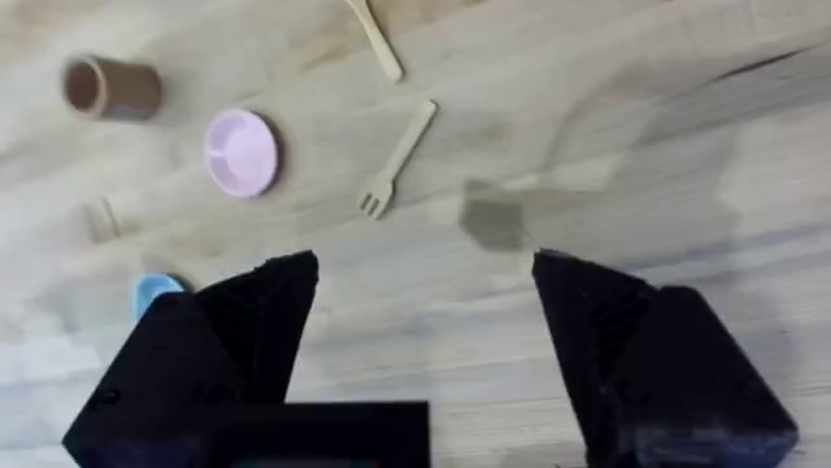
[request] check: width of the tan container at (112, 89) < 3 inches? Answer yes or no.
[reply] yes
